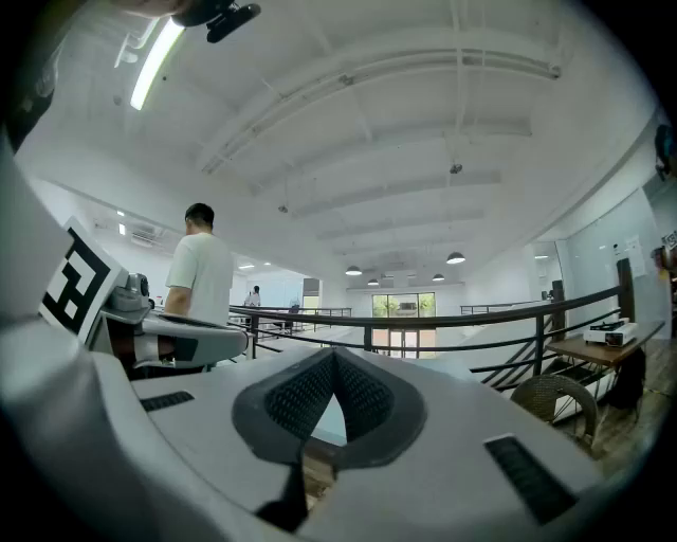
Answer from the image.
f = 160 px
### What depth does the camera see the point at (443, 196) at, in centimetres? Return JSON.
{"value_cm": 346.2}

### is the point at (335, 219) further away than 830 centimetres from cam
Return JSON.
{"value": false}

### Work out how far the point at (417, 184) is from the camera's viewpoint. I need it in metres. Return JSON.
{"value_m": 3.332}

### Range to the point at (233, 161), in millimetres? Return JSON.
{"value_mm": 2602}

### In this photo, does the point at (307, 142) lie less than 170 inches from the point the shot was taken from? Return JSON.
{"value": true}

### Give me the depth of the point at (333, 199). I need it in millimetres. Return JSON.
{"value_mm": 4167}

